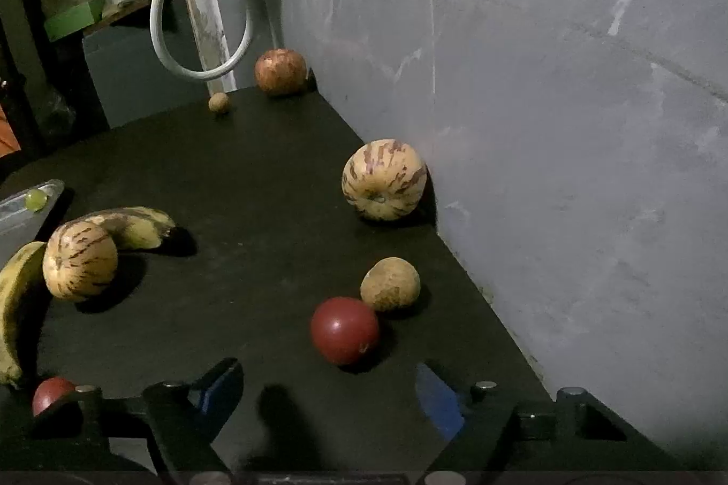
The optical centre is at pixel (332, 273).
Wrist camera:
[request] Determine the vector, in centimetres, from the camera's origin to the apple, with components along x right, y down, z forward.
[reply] (-5.8, -23.6, 43.5)
